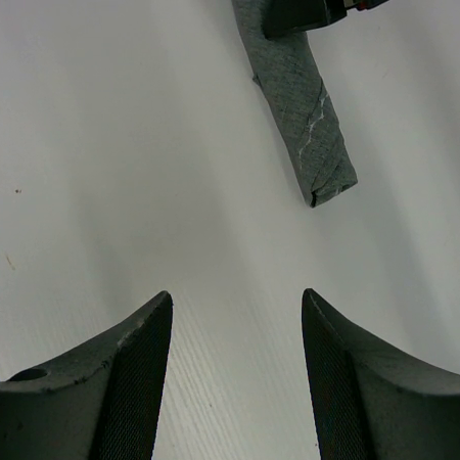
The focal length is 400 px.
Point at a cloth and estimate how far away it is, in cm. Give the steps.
Pixel: (283, 63)
Edge pixels: (269, 105), (323, 84)
Apparent span = √((323 − 269)² + (105 − 84)²) = 58 px
Actual span ≈ 4.8 cm
Depth = focal length × actual span ÷ apparent span = 400 × 4.8 ÷ 58 = 33.1 cm
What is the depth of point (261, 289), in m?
0.318
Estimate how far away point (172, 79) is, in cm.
31.3
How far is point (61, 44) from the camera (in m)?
0.282
